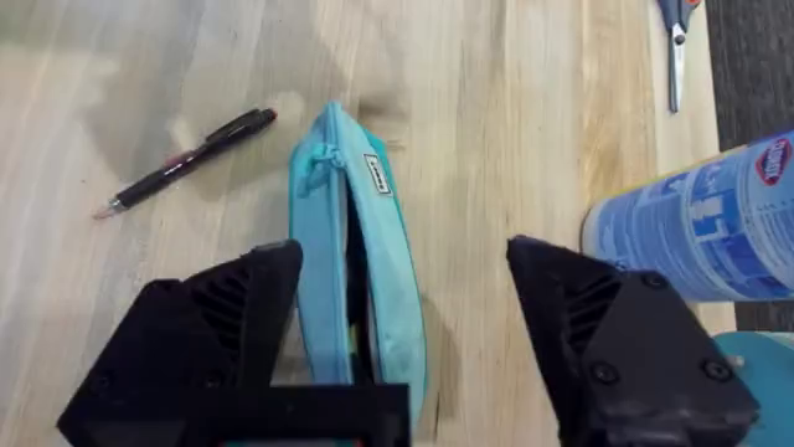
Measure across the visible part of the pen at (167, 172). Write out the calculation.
True size ~ 14.8 cm
Edges: (93, 217), (272, 110)
Size in the image = sqrt((272 - 93)**2 + (217 - 110)**2) = 209 px
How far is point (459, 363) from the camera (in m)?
0.367
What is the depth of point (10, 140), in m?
0.313
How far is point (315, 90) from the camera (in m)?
0.385
